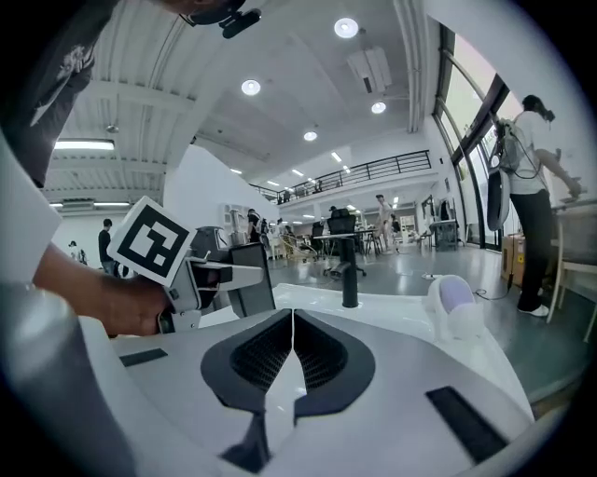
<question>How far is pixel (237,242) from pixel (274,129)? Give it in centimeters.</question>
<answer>My estimate is 688.3 centimeters.</answer>
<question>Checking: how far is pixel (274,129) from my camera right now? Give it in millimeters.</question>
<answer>It's roughly 5137 millimeters from the lens.</answer>
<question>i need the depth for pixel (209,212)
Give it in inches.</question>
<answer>Roughly 128.9 inches.</answer>
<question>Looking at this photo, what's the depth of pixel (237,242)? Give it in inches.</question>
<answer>Roughly 9.1 inches from the viewpoint.</answer>
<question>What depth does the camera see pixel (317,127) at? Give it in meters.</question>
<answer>Approximately 5.053 meters.</answer>
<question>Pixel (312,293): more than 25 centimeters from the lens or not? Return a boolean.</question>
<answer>true</answer>
